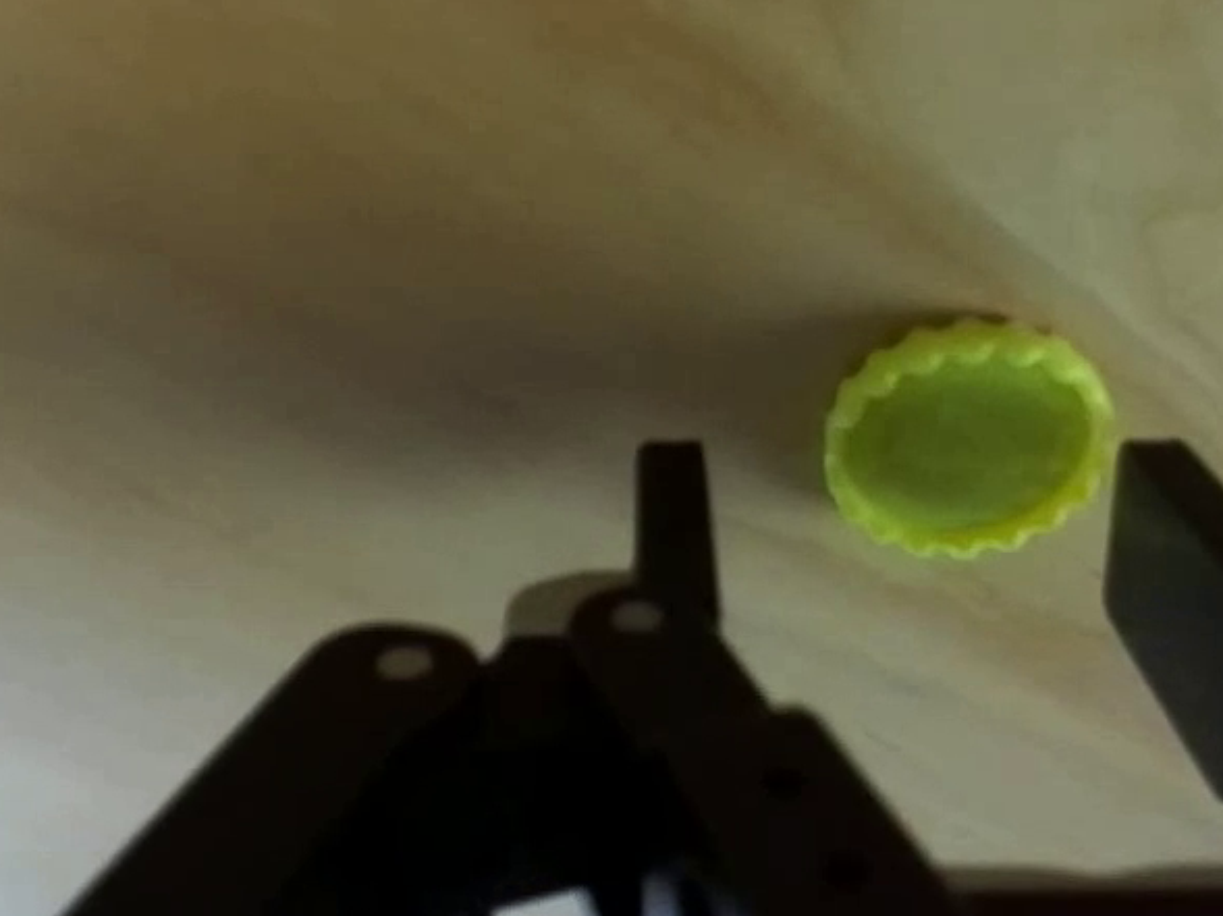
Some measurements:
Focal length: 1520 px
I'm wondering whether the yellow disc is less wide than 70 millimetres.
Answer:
yes
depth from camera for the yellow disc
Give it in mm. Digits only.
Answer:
166
